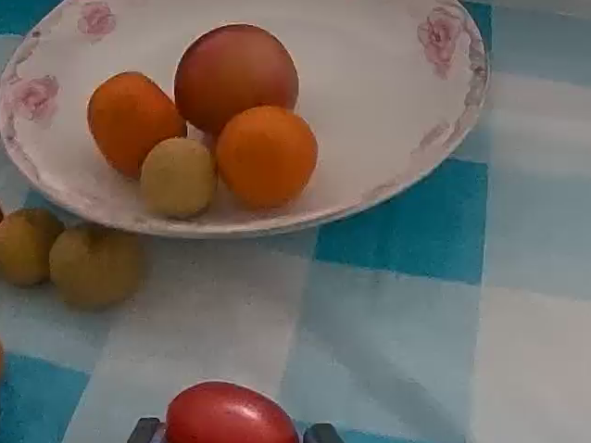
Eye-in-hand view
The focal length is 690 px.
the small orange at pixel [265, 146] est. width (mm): 31
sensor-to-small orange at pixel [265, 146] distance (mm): 208
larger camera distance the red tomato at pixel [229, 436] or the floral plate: floral plate
